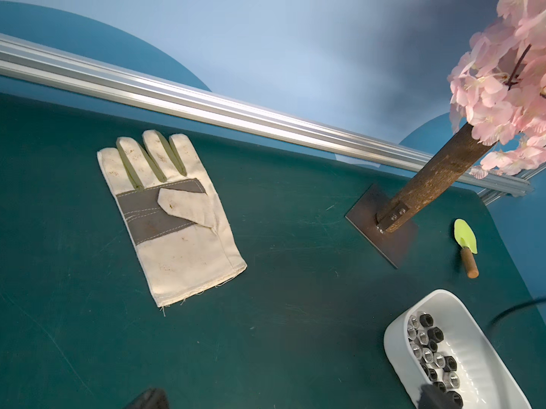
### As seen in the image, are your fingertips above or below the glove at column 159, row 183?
Below

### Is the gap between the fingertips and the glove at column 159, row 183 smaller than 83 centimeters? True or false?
True

